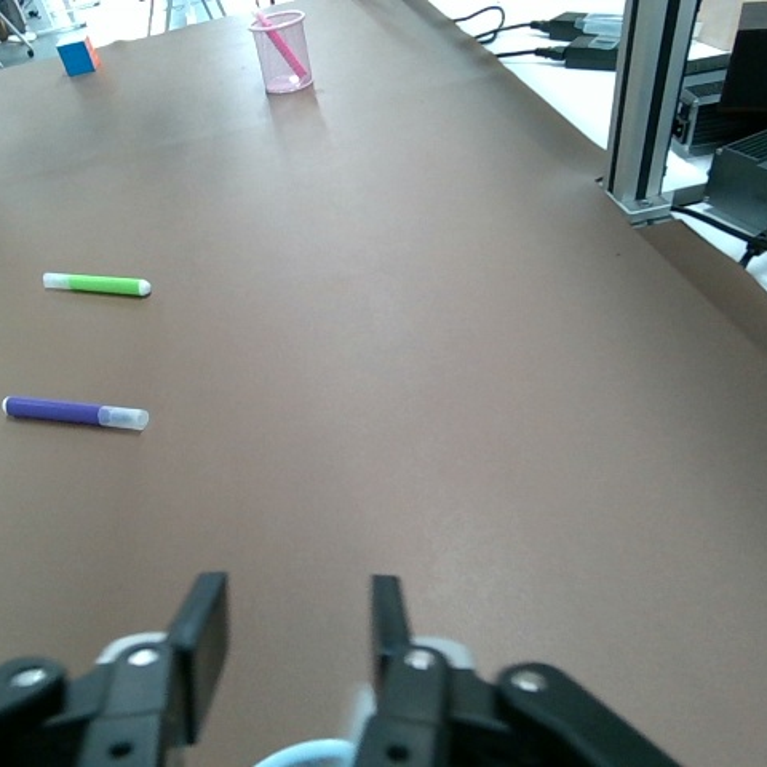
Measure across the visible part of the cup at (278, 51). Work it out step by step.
Physical span: about 7.3 cm
Endpoints: (259, 54), (305, 48)
Apparent span = sqrt((305 - 259)^2 + (54 - 48)^2) = 46 px
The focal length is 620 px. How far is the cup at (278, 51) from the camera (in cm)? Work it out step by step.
Distance from the camera = focal length * physical span / apparent span = 620 * 7.3 / 46 = 98.4 cm
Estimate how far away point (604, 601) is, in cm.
30.9
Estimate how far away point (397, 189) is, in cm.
67.6
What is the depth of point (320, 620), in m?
0.327
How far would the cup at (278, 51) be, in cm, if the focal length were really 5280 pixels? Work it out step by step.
Distance from the camera = focal length * physical span / apparent span = 5280 * 7.3 / 46 = 837.9 cm
